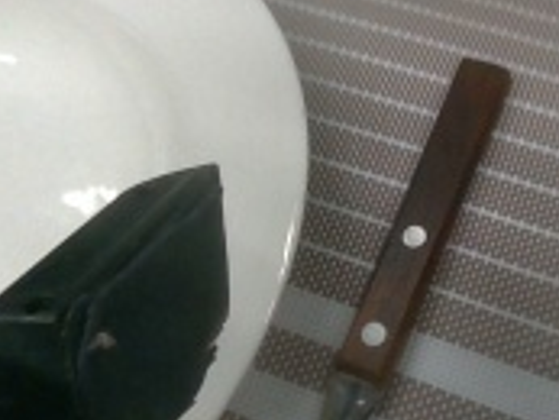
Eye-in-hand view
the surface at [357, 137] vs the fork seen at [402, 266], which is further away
Between the surface at [357, 137] and the fork seen at [402, 266], the greater distance from the camera belongs to the surface at [357, 137].

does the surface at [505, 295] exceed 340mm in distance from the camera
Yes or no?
No.

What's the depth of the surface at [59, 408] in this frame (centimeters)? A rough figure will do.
Looking through the camera, the surface at [59, 408] is about 7cm away.

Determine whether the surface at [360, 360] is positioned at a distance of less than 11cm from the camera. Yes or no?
No.

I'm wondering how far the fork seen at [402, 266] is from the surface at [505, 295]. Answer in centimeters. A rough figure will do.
The straight-line distance between the surface at [505, 295] and the fork seen at [402, 266] is 3cm.

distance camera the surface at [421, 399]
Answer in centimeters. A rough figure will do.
In camera coordinates, the surface at [421, 399] has a depth of 17cm.

